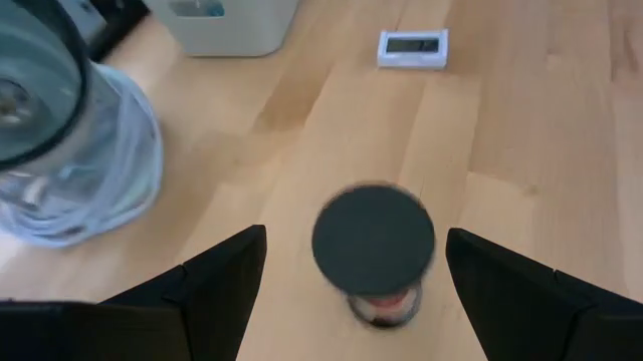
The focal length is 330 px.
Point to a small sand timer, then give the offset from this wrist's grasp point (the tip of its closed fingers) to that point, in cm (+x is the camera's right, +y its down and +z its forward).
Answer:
(373, 251), offset (0.8, 0.6, 1.1)

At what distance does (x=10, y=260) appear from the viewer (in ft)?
0.871

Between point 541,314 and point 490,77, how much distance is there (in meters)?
0.270

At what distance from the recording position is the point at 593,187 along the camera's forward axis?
0.722ft

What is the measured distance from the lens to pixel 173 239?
25.2 cm

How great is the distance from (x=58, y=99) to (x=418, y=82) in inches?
11.06

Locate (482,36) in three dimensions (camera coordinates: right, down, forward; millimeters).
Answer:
(154, -143, 313)

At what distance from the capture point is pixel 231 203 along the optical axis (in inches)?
10.25

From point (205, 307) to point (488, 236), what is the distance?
199 millimetres

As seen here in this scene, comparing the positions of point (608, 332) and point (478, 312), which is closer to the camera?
point (608, 332)

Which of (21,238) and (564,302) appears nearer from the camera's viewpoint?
(564,302)

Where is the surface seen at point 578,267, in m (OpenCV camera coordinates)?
(0.155, 0.051, 0.196)

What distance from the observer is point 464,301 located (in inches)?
3.72

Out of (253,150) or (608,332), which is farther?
(253,150)

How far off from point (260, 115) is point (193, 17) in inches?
4.81

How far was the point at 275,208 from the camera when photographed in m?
0.252

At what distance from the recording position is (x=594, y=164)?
22.8 centimetres

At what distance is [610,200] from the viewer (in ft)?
0.700
